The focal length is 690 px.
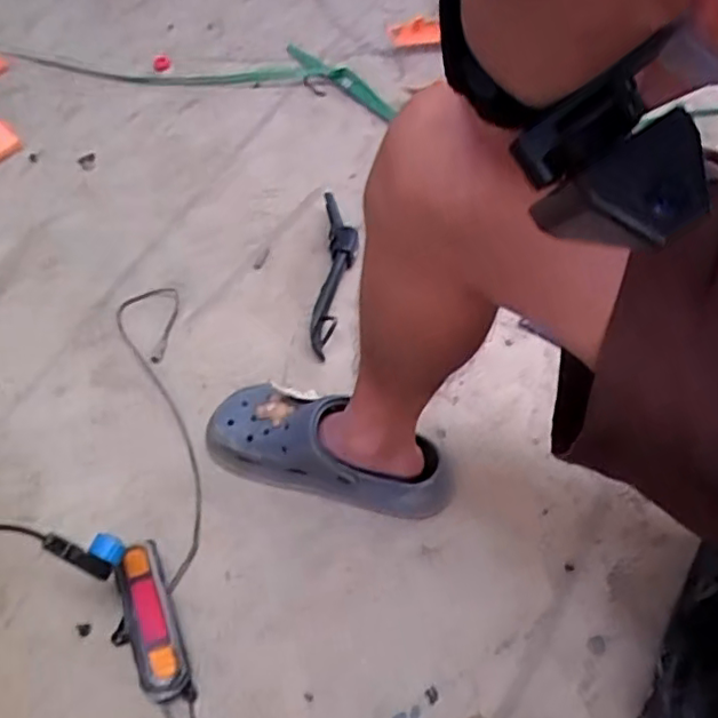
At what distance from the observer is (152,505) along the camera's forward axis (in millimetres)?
770

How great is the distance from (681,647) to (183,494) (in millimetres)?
510

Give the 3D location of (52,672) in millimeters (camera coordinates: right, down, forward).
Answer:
(-293, 299, 655)

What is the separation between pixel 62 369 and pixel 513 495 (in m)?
0.590

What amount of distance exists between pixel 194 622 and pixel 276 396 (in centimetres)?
24.5

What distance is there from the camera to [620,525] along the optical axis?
28.35 inches

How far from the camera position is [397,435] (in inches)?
25.90

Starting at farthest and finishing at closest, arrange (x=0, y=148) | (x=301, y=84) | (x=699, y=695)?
(x=301, y=84), (x=0, y=148), (x=699, y=695)

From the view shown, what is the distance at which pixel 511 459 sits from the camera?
769 mm

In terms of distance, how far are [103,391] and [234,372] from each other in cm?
16.8

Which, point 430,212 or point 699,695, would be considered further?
point 699,695

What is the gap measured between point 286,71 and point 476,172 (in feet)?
3.864

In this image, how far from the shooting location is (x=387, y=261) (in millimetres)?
435

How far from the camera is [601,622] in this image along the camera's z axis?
66.4 cm

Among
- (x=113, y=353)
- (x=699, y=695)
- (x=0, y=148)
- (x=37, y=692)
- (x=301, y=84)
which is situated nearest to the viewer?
(x=699, y=695)

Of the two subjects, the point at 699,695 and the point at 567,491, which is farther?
the point at 567,491

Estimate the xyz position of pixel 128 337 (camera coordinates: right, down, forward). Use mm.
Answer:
(-311, -29, 928)

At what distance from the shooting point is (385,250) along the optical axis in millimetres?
432

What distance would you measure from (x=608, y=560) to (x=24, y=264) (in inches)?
34.97

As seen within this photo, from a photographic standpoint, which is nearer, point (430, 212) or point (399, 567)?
point (430, 212)

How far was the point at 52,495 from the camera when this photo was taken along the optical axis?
791 mm

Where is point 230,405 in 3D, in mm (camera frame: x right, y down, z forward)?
(-145, 52, 774)

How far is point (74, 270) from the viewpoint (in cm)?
104.7
